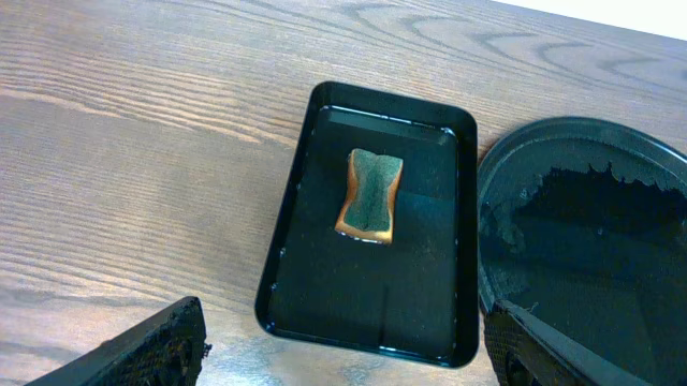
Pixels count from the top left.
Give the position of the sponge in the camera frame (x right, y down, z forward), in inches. (0.7, 0.8, 13.1)
